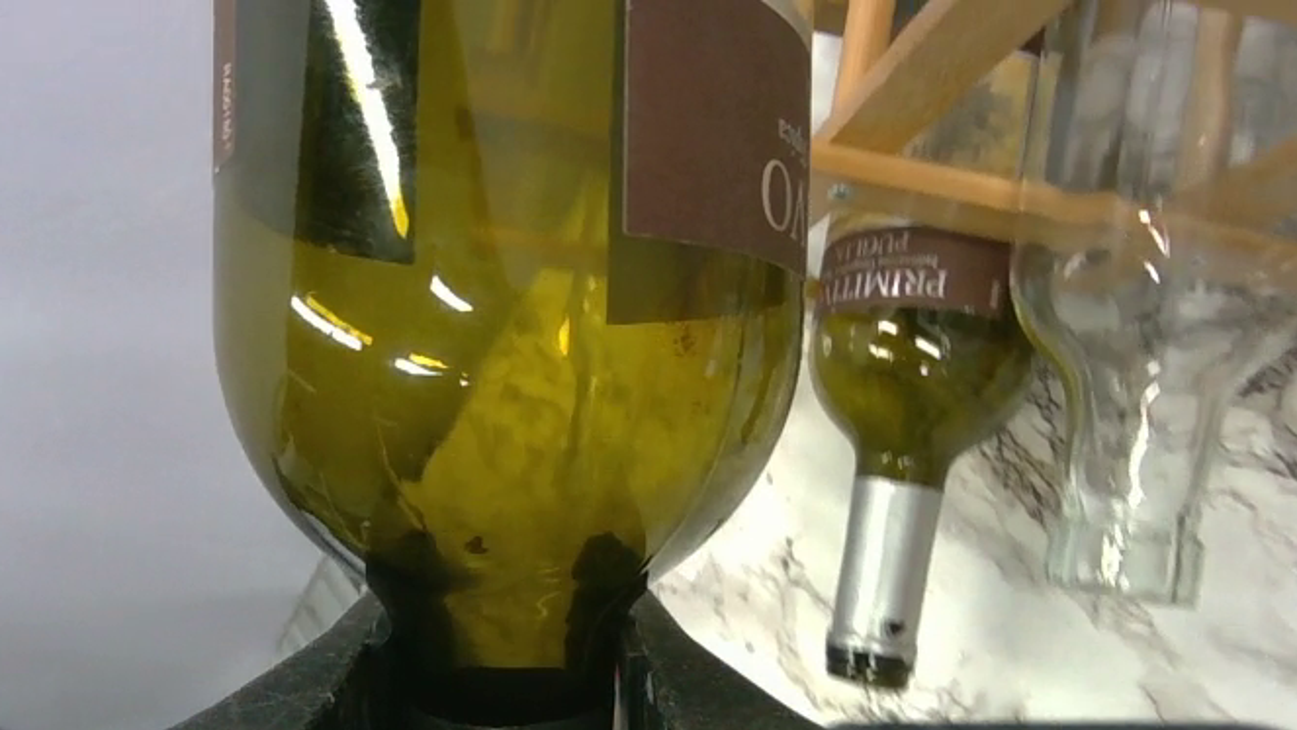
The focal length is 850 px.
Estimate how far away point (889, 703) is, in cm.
35.8
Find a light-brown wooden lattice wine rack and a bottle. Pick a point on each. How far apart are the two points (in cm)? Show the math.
Light-brown wooden lattice wine rack: at (910, 73), depth ≈ 19.3 cm
Bottle: at (513, 167), depth ≈ 7.8 cm
Difference across the image ≈ 10.7 cm
Depth difference = 19.3 - 7.8 = 11.5 cm
Total distance = √(difference across the image² + depth difference²) = √(10.7² + 11.5²) = 15.7 cm
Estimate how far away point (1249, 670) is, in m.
0.28
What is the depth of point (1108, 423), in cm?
19.5
